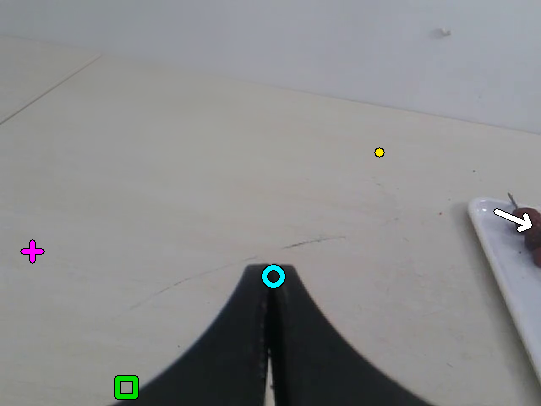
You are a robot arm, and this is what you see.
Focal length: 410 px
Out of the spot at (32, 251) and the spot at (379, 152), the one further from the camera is the spot at (379, 152).
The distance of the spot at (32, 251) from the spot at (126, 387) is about 6 inches.
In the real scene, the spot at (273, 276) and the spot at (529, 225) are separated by 16 inches, point to point.
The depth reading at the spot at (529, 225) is 17 inches.
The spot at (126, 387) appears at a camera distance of 10 inches.
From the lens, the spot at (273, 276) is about 4 inches away.
